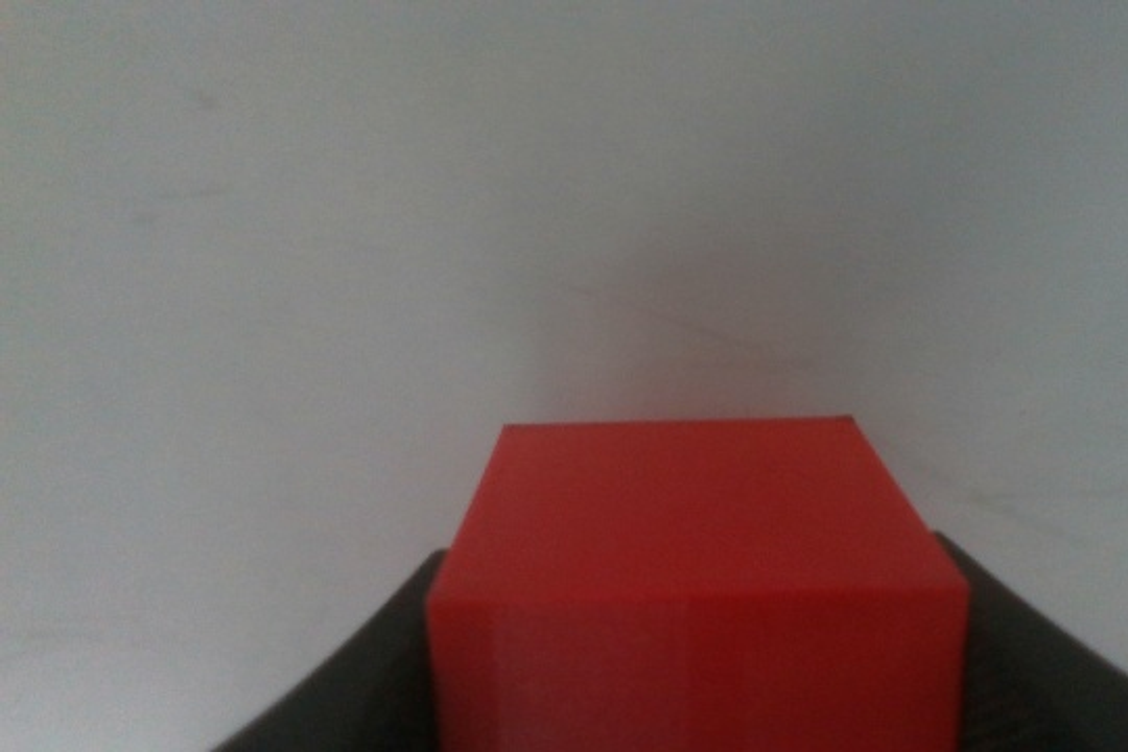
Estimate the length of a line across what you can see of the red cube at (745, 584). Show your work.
Physical size ≈ 5.5 cm
Edges: (433, 584), (966, 584)
Size in the image = 966 − 433 = 533 px
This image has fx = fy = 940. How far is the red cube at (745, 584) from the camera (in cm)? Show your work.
Distance = focal length × physical size / size in the image = 940 × 5.5 / 533 = 9.7 cm
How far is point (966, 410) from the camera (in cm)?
16.0
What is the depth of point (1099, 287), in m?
0.15
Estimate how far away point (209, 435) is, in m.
0.15
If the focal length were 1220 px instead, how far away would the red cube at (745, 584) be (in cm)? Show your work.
Distance = focal length × physical size / size in the image = 1220 × 5.5 / 533 = 12.6 cm
